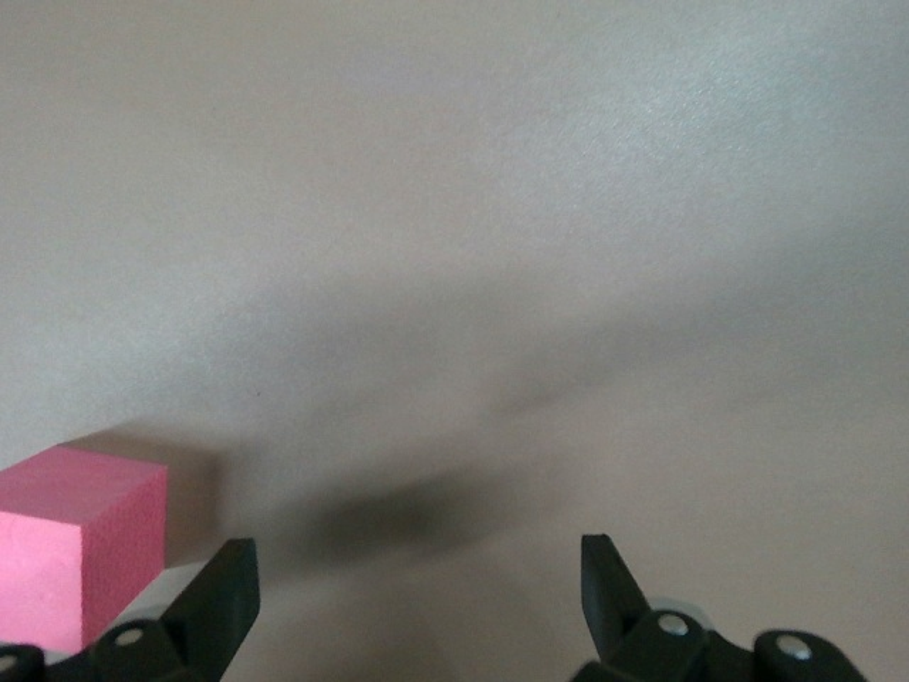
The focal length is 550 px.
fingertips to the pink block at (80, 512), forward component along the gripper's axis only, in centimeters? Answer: 5.8 cm
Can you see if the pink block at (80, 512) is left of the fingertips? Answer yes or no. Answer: yes
